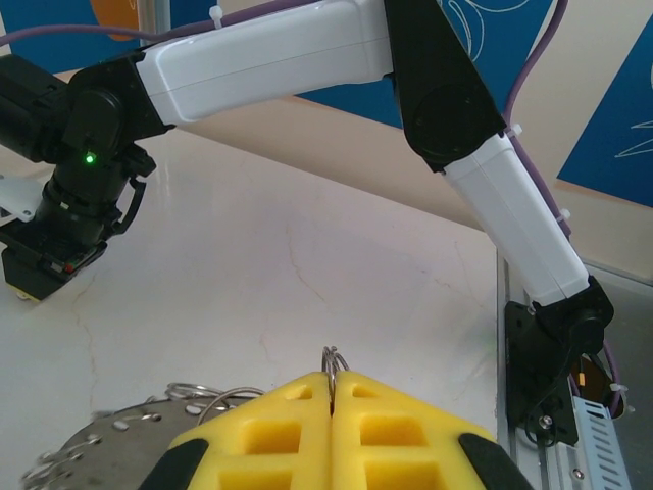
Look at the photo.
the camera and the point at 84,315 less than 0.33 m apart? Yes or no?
No
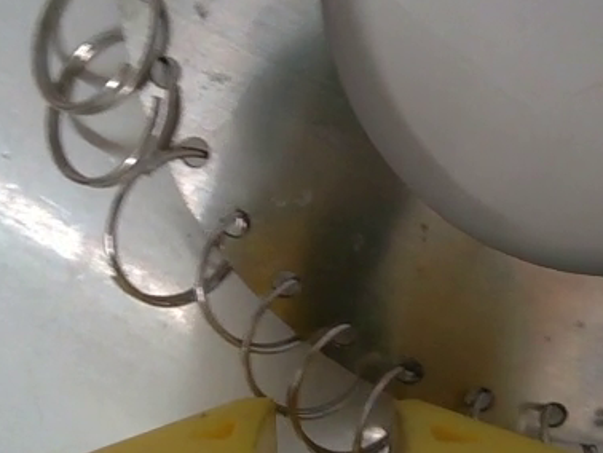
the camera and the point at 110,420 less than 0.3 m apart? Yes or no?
Yes
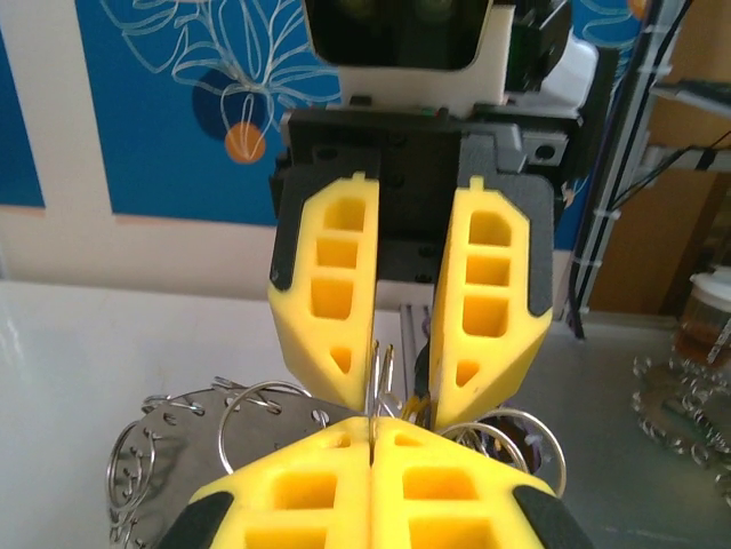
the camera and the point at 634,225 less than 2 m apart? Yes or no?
Yes
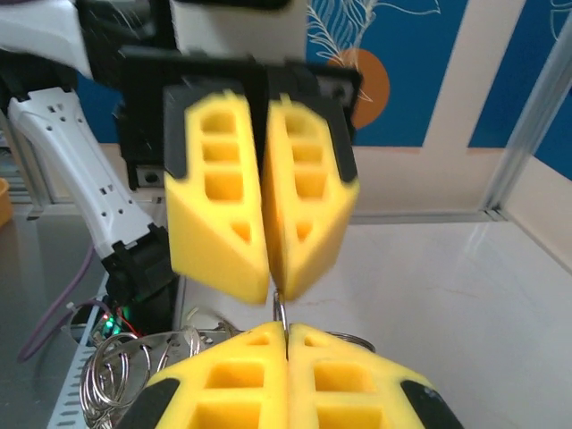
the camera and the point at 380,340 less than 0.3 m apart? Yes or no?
No
